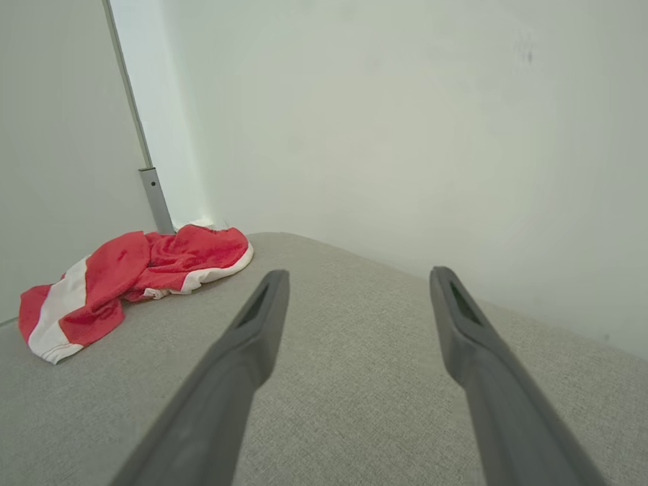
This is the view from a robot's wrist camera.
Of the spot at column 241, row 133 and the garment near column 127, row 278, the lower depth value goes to the garment near column 127, row 278.
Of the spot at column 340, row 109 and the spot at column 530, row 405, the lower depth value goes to the spot at column 530, row 405.
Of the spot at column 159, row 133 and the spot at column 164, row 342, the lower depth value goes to the spot at column 164, row 342.
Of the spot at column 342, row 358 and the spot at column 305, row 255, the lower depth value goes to the spot at column 342, row 358.
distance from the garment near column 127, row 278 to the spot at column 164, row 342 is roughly 13cm
